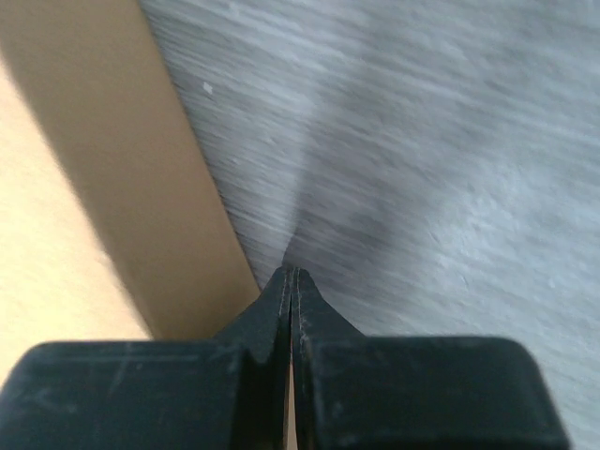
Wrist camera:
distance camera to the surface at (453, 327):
14.3 centimeters
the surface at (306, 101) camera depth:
12.4 centimeters
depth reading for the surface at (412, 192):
12.7 centimeters
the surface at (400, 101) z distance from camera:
11.6 centimeters
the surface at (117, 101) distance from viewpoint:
10.4 centimeters
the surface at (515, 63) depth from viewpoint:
10.5 centimeters
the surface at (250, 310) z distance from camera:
9.8 centimeters
